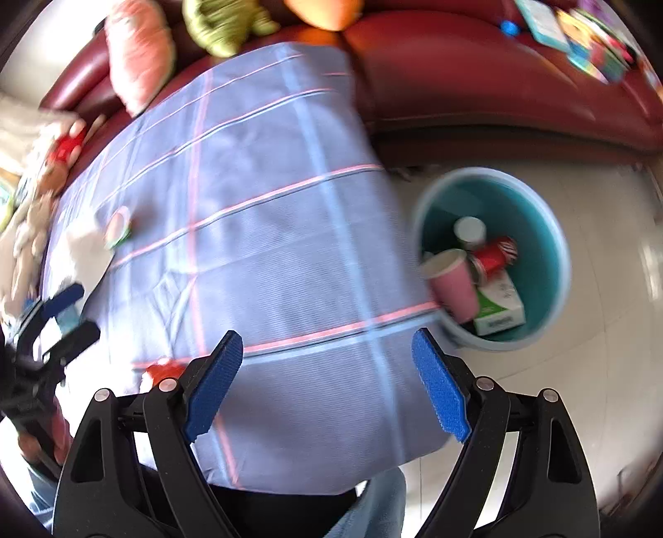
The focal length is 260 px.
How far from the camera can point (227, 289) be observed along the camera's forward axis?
233 mm

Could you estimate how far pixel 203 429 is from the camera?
0.215 ft

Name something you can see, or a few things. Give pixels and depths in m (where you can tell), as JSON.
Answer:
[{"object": "bin", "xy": [555, 231]}, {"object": "green-and-white box", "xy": [499, 306], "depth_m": 0.288}, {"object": "red can", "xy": [495, 254], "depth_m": 0.333}, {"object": "pink cup", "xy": [454, 281], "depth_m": 0.288}, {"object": "white-capped bottle", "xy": [470, 231], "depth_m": 0.366}]

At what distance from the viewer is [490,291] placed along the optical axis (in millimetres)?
325

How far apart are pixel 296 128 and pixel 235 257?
0.171 meters

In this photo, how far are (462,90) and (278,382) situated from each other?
603 millimetres

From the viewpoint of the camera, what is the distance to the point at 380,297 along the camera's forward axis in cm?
20.5

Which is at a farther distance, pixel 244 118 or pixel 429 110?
pixel 429 110

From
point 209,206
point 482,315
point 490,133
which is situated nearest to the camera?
point 209,206

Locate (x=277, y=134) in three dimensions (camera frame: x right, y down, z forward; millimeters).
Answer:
(-63, -165, 281)

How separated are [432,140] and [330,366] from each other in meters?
0.580

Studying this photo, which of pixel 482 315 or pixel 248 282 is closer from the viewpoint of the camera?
pixel 248 282

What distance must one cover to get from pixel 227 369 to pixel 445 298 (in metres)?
0.281

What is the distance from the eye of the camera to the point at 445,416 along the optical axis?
7.2cm

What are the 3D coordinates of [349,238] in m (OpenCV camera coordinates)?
(0.019, -0.026, 0.224)

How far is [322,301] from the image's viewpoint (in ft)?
0.700

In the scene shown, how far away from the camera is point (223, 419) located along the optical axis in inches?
7.79

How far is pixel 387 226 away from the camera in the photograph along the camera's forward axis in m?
0.222
